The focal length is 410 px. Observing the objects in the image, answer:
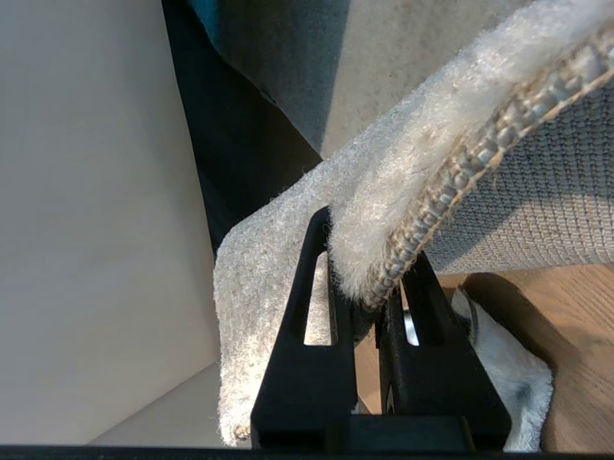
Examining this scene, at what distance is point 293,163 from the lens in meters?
0.532

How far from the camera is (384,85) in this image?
12.30 inches

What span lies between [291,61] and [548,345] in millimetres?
333

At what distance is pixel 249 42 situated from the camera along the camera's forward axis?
0.458 metres

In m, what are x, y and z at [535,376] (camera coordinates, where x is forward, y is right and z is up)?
(0.282, 0.162, -0.104)

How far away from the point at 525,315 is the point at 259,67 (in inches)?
14.58

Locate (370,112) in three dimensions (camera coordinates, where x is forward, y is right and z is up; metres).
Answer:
(0.340, 0.053, 0.098)

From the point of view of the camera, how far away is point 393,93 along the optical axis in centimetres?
30.7

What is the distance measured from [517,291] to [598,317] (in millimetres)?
52

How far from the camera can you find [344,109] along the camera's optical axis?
1.218ft

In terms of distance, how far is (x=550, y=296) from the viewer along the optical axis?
0.255 metres

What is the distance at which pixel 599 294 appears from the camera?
0.735ft

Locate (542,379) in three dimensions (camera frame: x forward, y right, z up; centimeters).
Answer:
(28.3, 16.8, -10.7)

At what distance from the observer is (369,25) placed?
0.292 m

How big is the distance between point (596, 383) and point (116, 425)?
586 millimetres

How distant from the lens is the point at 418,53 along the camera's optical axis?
0.883ft
